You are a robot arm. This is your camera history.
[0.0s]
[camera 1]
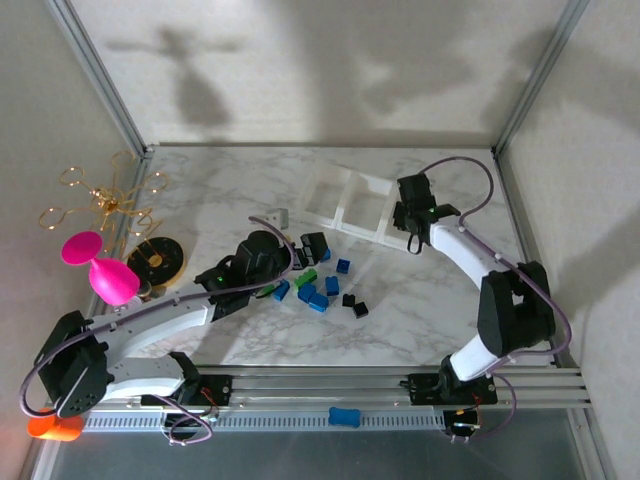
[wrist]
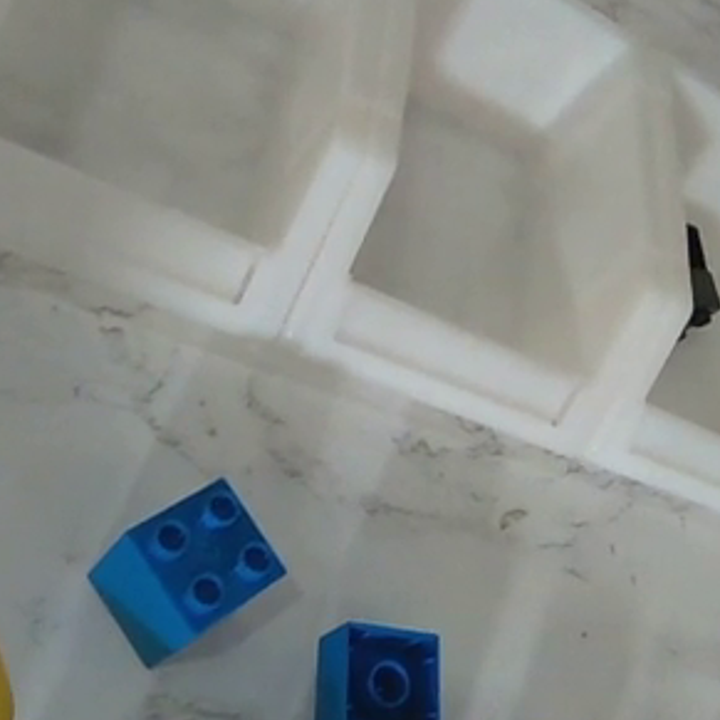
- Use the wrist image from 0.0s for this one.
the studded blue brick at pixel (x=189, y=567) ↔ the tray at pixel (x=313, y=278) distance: 98 millimetres
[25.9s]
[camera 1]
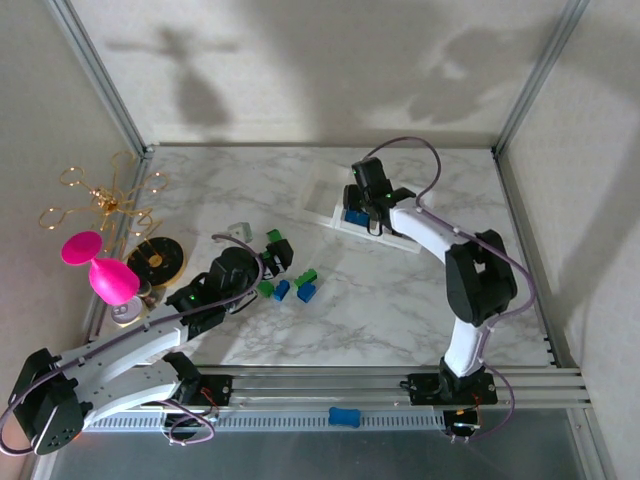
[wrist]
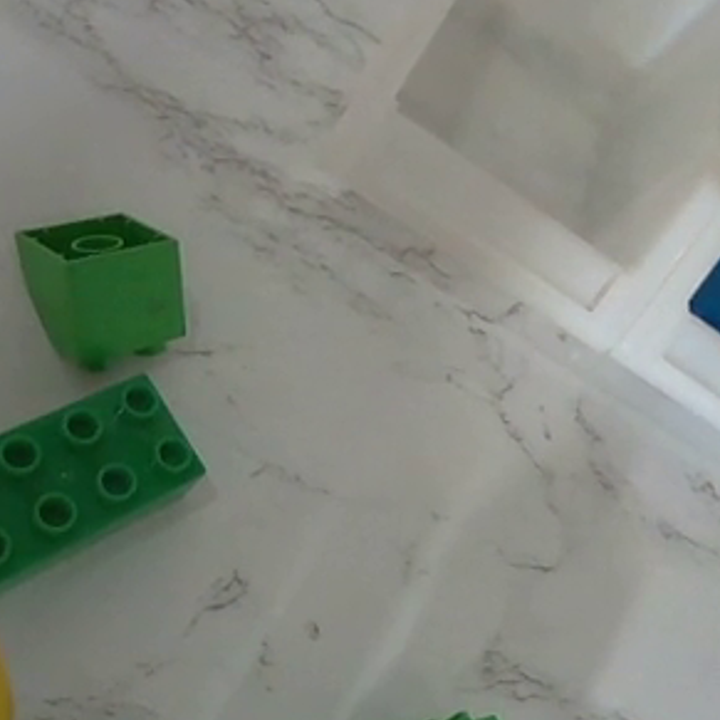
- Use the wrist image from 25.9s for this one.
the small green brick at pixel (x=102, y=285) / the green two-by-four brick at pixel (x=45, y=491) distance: 55 millimetres
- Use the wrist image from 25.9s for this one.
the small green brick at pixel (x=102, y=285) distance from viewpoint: 248 millimetres
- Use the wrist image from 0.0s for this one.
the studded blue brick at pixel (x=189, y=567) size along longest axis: 46 millimetres
